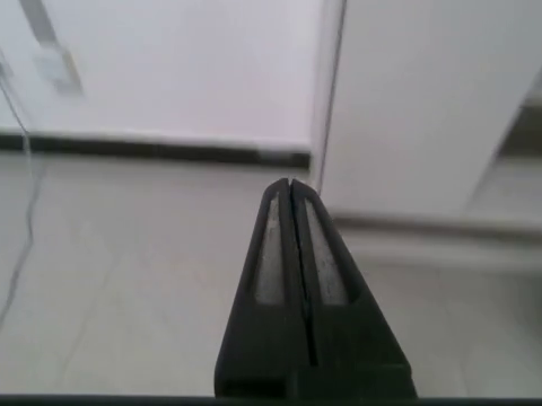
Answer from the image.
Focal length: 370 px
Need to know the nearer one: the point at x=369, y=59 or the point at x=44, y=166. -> point at x=369, y=59
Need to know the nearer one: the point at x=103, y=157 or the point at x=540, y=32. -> point at x=540, y=32
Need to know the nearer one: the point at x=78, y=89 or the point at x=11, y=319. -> point at x=11, y=319
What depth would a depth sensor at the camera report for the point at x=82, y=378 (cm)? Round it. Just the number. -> 52
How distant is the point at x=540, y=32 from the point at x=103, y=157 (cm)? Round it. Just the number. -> 78
